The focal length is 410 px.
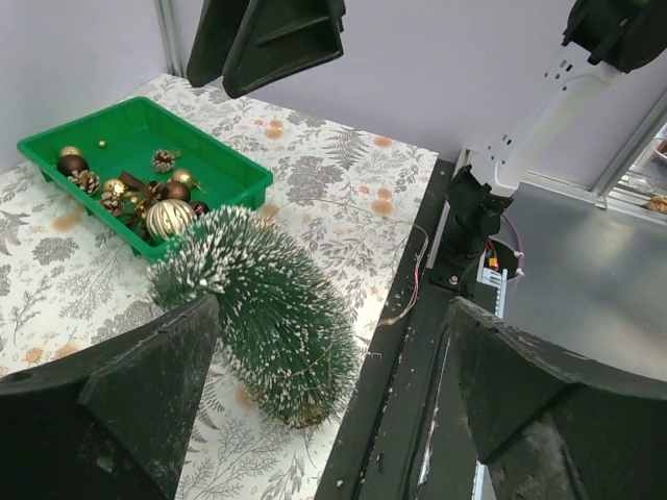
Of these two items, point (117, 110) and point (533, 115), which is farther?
point (117, 110)

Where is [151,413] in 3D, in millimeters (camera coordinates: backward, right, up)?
(-97, -44, -38)

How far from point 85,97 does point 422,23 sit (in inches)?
26.97

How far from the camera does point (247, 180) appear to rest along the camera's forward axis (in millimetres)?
725

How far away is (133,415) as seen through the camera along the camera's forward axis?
88 millimetres

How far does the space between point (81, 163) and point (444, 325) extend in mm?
657

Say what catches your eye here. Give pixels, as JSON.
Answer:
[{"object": "tree", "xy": [261, 302]}]

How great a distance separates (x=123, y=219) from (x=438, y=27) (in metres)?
0.657

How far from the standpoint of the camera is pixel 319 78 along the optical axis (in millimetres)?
905

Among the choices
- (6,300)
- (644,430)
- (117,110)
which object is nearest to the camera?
(644,430)

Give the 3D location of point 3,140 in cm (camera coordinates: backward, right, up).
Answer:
(-69.2, -57.1, 19.6)

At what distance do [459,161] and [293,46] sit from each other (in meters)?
0.694

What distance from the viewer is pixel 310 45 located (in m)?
0.264

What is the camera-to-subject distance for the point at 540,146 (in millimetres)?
518

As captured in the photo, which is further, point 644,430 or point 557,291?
point 557,291

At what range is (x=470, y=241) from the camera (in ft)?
2.120

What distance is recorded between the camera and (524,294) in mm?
648

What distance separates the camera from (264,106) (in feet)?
3.110
